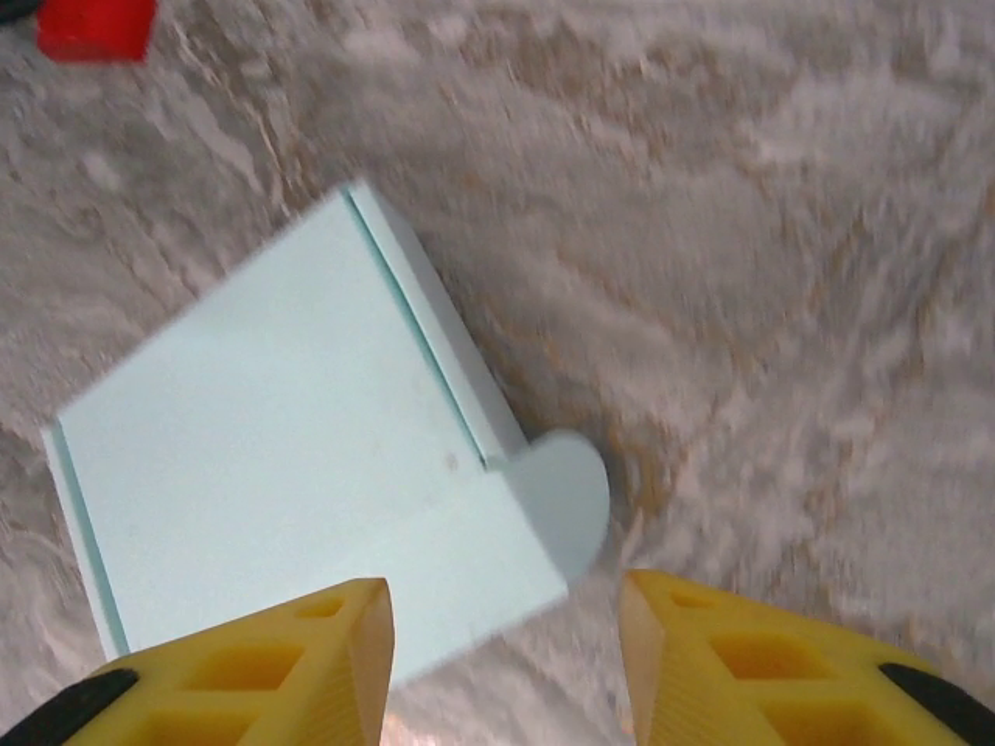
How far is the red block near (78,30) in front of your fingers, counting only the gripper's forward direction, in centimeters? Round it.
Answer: 26 centimeters.
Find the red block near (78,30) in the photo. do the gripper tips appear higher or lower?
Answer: Lower.
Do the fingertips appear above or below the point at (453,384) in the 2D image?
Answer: Below.
